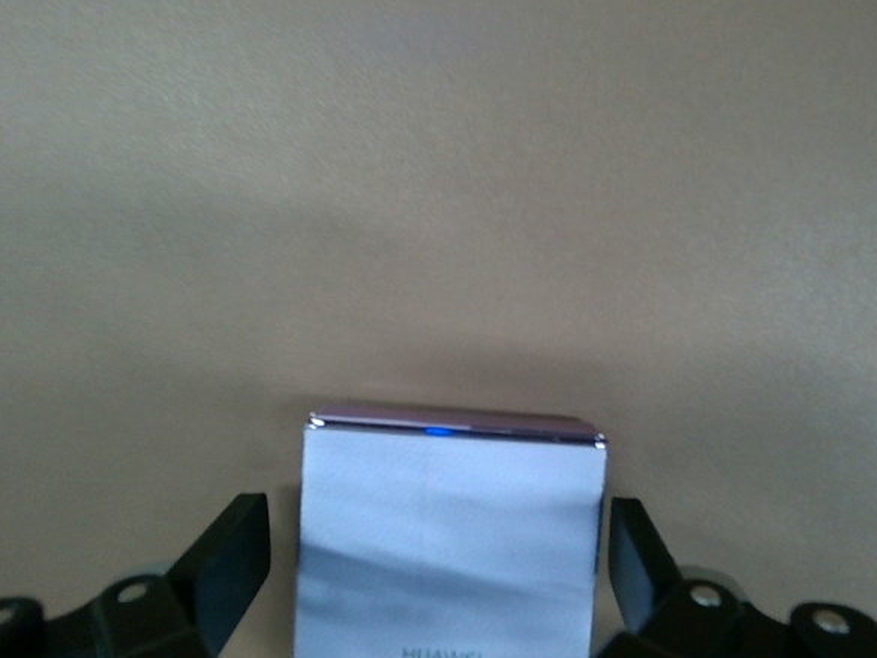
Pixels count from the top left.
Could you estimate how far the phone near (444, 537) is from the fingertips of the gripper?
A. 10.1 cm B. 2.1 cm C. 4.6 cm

B. 2.1 cm

